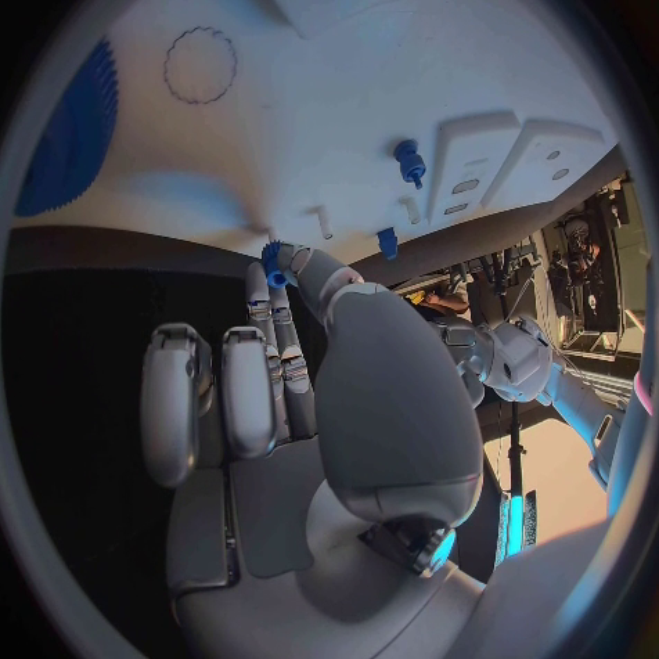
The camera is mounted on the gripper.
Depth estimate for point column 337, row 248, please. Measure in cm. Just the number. 20.8
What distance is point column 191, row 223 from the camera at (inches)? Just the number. 3.6
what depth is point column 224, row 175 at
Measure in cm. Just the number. 7.1
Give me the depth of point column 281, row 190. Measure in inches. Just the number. 3.8
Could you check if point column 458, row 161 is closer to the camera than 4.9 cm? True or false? False
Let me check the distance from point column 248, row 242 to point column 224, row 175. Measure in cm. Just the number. 7.1
